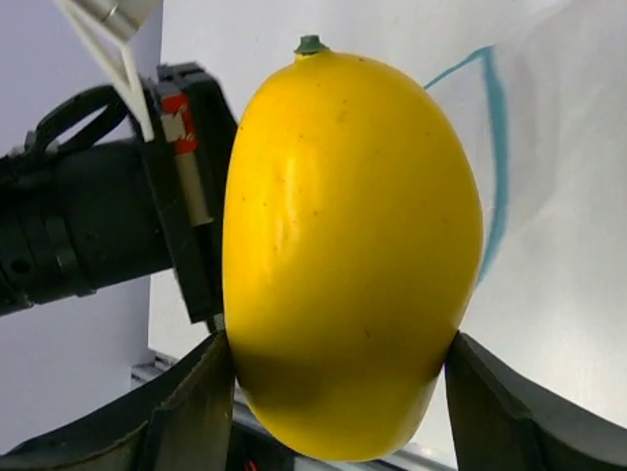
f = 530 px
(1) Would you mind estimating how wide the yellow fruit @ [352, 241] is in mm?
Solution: 59
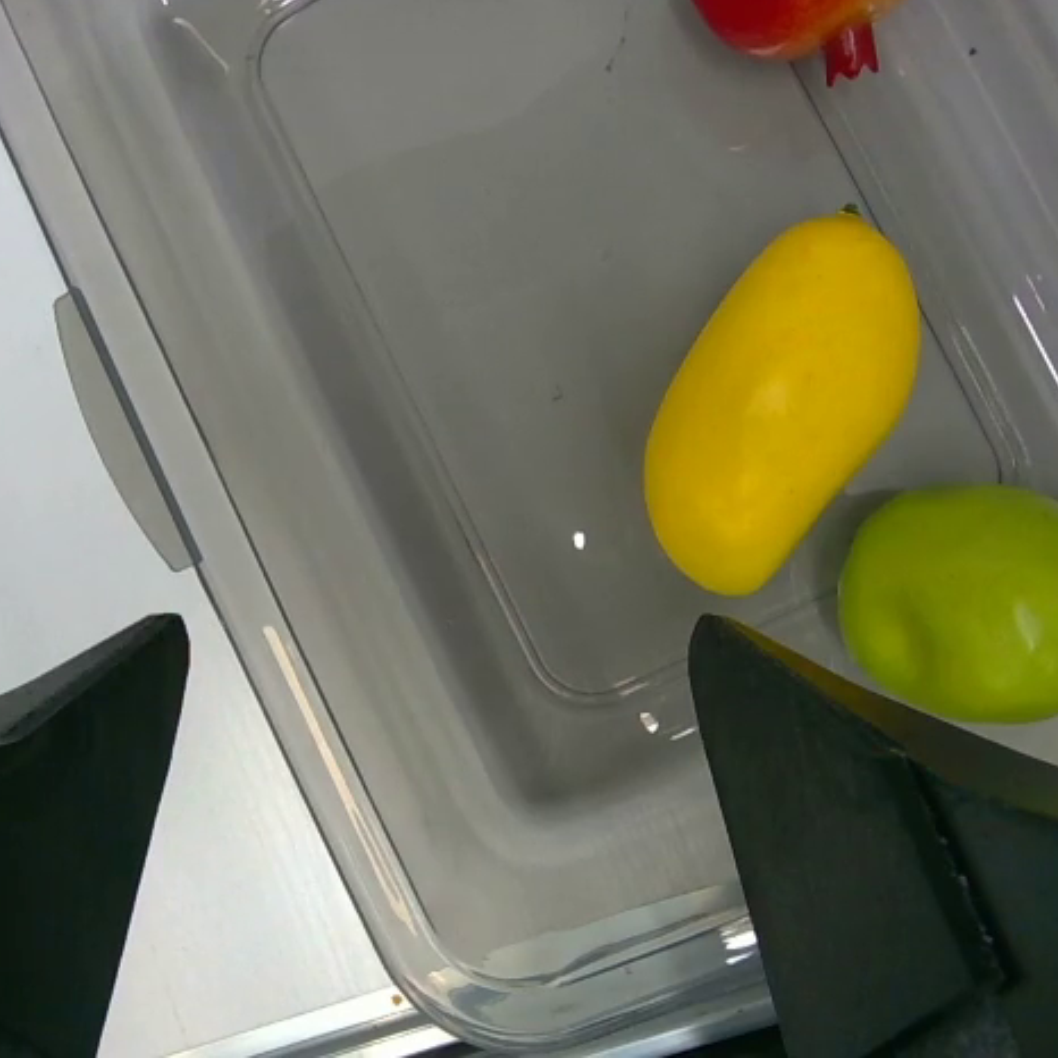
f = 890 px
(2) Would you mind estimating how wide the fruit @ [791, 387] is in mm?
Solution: 63
